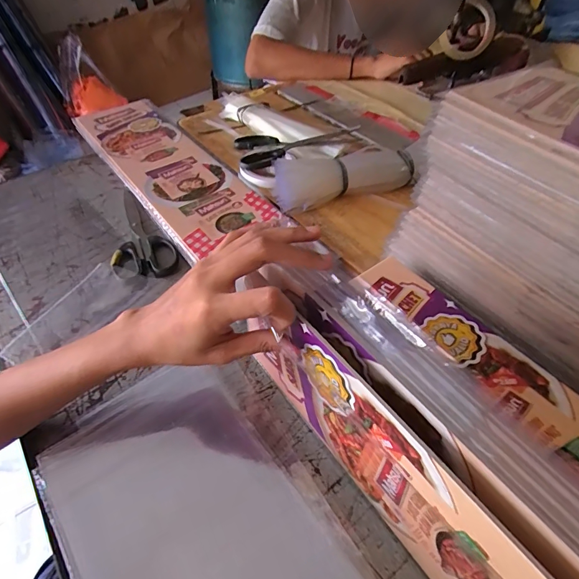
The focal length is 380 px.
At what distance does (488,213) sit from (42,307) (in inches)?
18.11

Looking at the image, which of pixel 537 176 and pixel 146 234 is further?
pixel 146 234

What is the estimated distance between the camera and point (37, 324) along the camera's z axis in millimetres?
410

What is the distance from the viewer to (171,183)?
55.2 cm

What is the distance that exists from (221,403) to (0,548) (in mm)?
1107

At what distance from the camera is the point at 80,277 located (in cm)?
45.5

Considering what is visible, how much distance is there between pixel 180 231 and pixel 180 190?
0.081m

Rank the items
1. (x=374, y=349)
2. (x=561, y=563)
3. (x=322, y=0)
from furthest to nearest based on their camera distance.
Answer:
(x=322, y=0) > (x=374, y=349) > (x=561, y=563)

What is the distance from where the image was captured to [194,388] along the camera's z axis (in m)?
0.352

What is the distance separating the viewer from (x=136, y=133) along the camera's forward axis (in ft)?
2.152

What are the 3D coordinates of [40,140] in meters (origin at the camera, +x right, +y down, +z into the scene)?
(-1.504, -0.899, 2.319)

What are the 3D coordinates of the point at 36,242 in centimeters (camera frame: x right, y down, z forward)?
(-33.5, -6.2, 50.9)

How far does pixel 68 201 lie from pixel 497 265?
0.574m

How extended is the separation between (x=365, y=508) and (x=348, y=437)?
0.069 m

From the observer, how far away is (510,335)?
0.340 meters

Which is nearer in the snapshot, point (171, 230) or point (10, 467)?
point (171, 230)

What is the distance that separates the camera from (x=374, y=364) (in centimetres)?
22.7

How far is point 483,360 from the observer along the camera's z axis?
0.313m

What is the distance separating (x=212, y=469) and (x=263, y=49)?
0.771 m

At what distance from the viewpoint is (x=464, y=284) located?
1.165ft

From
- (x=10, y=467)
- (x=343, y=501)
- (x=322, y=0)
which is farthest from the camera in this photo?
(x=10, y=467)

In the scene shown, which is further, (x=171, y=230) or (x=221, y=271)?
(x=171, y=230)

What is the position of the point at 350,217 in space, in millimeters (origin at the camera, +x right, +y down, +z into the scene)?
(79, -94, 503)
